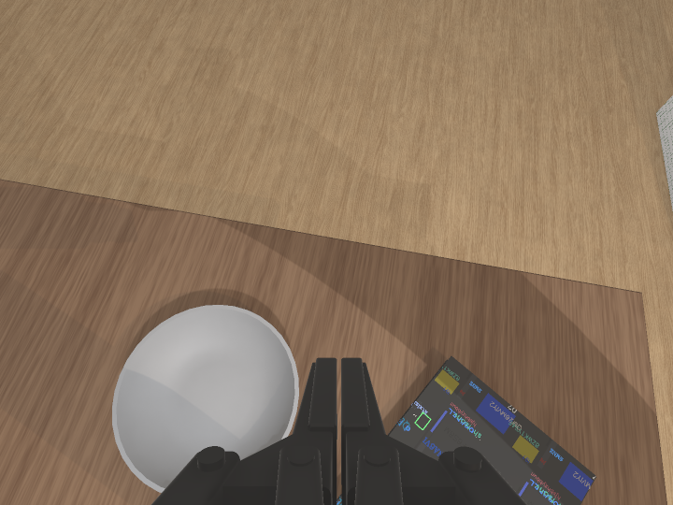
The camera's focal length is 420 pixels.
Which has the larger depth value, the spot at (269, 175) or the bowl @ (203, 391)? The spot at (269, 175).
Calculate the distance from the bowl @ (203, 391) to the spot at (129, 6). 2.08 metres.
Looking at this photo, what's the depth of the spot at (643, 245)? 1.36 metres.
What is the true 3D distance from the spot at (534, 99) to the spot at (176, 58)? 1.42 metres.
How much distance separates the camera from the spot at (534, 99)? 1.62 metres.
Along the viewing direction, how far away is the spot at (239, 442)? 0.31 metres.
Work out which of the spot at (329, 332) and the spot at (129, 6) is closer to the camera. The spot at (329, 332).
